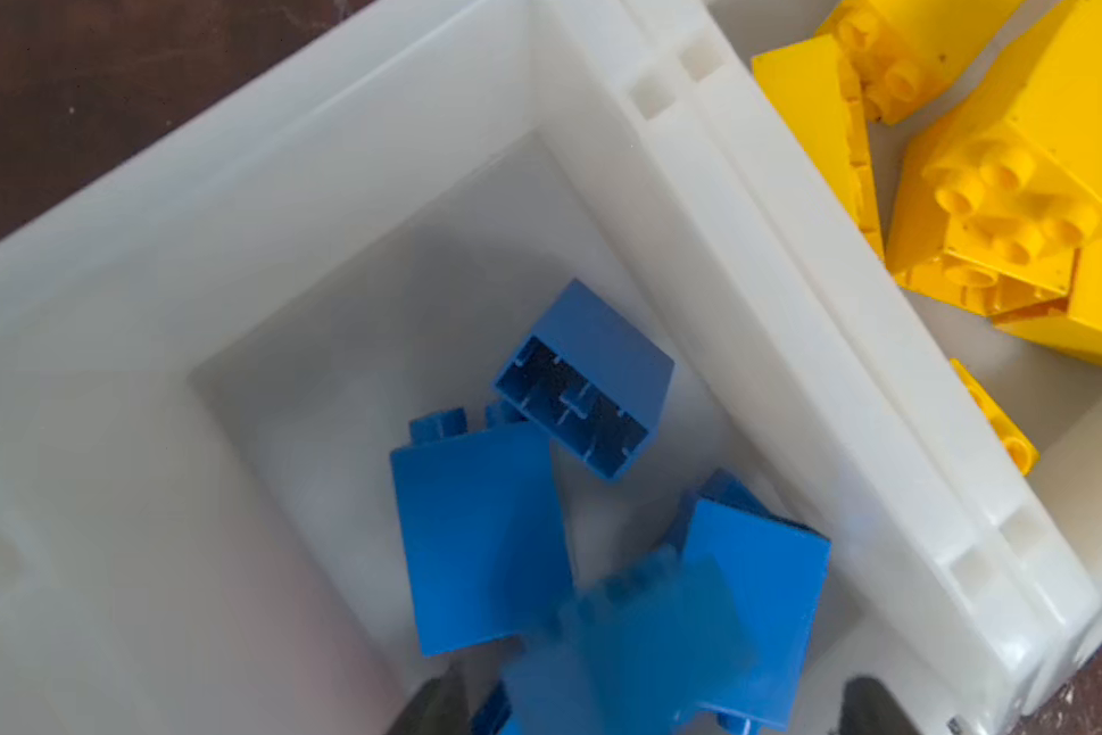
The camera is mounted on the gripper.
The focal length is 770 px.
1. How far does the camera sit from the blue lego brick near (586, 376) (millimeters)? Write numbers in words.
One hundred fifty-two millimetres
2. Verify: width of the blue lego brick near (586, 376) > 60 millimetres? Yes or no?
No
